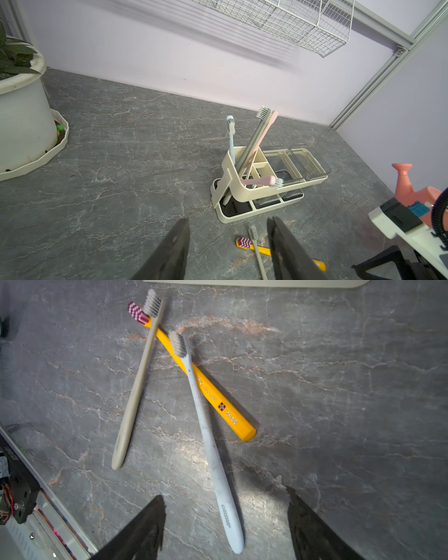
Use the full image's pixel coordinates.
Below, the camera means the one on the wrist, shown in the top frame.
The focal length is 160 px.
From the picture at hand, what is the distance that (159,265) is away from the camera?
0.204ft

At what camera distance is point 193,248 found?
0.252m

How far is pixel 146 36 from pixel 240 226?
1.700 feet

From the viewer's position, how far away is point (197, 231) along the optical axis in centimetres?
27.0

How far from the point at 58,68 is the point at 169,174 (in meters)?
0.462

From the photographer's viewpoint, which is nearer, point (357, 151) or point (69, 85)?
point (69, 85)

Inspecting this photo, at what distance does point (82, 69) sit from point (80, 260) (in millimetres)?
486

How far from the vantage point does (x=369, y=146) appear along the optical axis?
698 millimetres

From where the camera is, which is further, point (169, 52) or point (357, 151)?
point (357, 151)

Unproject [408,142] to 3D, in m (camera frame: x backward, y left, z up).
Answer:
(-0.590, -0.686, -0.016)

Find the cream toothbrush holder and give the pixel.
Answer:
(262,184)

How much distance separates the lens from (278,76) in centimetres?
60.5

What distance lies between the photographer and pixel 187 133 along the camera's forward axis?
1.391 feet

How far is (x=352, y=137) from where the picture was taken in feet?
2.486

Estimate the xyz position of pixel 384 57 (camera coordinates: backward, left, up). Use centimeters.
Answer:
(-63.9, -64.4, 30.6)

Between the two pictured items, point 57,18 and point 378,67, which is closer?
point 57,18

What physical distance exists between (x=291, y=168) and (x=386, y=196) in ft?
1.597

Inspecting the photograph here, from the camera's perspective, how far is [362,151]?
0.715 m
